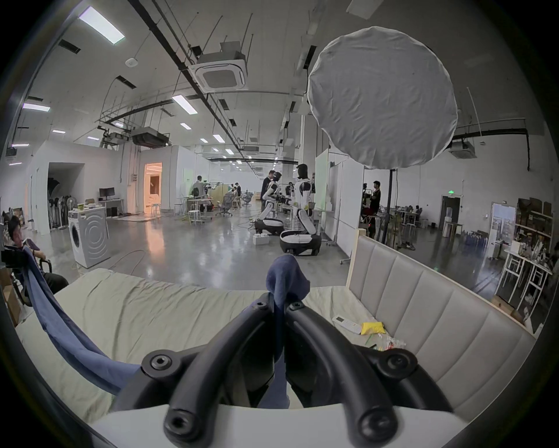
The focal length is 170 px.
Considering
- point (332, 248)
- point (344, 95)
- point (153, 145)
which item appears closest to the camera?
point (344, 95)

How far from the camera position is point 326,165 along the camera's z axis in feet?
11.55

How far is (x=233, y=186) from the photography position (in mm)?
6480

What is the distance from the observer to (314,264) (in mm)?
2461

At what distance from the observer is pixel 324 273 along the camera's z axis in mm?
2193

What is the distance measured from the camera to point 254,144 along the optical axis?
24.124 ft

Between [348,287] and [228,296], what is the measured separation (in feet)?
2.45

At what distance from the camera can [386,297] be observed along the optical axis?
1.964 feet

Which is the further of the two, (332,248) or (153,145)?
(153,145)

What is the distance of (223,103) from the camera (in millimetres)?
5353

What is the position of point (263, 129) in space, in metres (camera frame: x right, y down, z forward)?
(-0.753, -4.357, 6.759)

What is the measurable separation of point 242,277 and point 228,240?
1649mm

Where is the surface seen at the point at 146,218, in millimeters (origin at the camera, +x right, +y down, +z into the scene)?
(-4918, -235, 4822)

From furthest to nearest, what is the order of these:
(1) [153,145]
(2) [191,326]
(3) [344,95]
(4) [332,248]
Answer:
(1) [153,145] > (4) [332,248] > (3) [344,95] > (2) [191,326]

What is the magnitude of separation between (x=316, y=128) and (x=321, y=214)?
11.481ft

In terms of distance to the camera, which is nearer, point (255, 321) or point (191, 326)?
point (255, 321)

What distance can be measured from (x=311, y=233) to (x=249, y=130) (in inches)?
247.69

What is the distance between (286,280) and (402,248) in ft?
15.24

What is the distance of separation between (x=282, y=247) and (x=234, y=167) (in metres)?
5.18

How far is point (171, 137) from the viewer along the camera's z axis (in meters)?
5.62

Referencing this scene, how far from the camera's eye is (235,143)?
6.78 m

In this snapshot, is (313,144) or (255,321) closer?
(255,321)

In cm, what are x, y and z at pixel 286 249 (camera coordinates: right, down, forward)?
(11.2, 43.0, 281.1)
